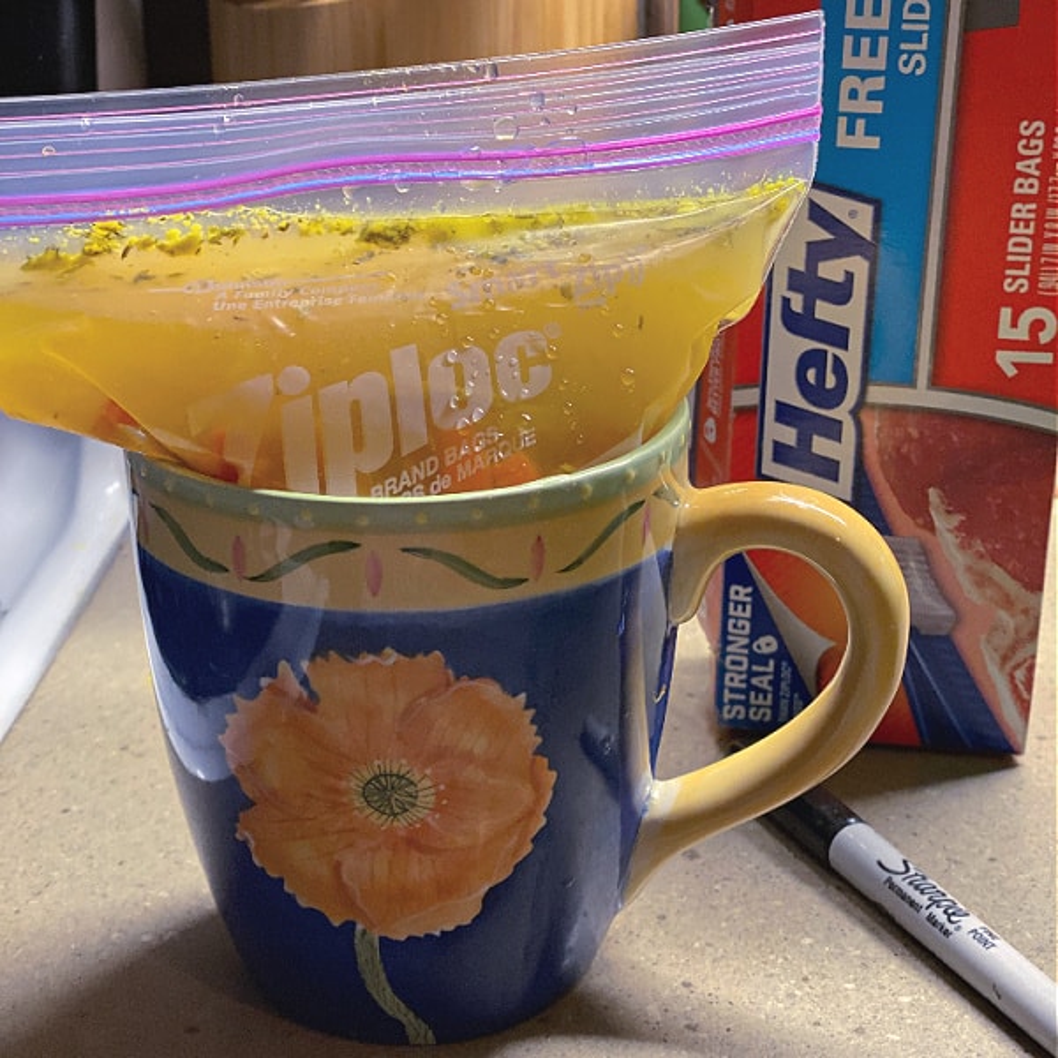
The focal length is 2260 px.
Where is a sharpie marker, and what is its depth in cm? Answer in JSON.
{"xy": [923, 910], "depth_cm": 44.6}
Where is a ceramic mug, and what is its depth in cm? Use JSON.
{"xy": [468, 718], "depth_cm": 38.1}
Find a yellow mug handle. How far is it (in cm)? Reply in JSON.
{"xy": [829, 707], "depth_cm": 40.3}
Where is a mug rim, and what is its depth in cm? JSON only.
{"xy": [427, 506], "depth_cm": 36.8}
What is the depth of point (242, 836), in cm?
40.0
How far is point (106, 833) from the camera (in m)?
0.478
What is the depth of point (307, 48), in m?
0.599
